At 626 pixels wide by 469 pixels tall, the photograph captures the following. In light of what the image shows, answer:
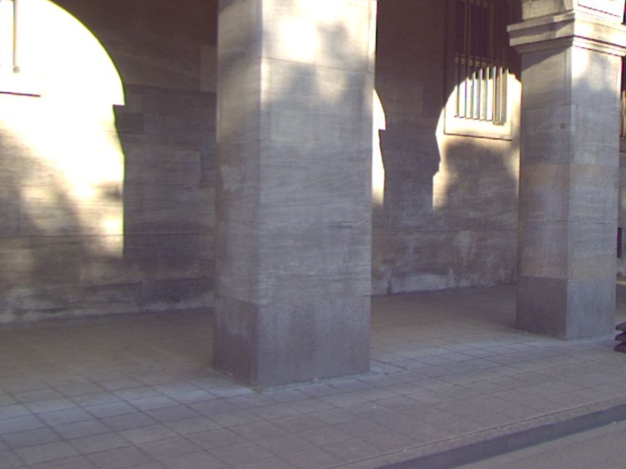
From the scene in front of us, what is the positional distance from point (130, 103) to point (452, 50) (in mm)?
5138

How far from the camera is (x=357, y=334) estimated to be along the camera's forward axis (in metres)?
8.12

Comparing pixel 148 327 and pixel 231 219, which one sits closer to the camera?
pixel 231 219

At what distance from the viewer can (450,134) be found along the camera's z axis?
11896 millimetres

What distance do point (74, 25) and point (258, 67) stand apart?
11.3 feet

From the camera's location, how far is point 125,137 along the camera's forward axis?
902 centimetres

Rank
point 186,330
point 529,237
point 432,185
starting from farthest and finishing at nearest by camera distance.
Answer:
point 432,185 > point 529,237 > point 186,330

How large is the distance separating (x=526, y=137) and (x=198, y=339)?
4.12m

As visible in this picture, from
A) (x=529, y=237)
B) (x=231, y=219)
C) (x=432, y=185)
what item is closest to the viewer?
(x=231, y=219)

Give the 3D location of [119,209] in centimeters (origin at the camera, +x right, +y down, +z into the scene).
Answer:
(-212, -27, 901)

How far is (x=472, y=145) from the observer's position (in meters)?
12.2

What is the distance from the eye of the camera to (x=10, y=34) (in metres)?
8.52

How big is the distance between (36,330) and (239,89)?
3.33m

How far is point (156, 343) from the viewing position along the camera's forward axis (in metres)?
7.39

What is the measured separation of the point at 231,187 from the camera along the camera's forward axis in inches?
252

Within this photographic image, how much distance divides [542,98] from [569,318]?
2.32m

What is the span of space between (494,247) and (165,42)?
6.08m

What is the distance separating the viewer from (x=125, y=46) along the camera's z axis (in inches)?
353

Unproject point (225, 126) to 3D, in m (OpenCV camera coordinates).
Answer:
(-0.69, -0.84, 6.46)

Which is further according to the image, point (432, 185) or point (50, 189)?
point (432, 185)

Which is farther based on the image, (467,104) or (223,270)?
(467,104)

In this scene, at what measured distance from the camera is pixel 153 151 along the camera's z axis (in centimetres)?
922

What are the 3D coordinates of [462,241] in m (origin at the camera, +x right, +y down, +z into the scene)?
(2.32, 0.11, 12.13)
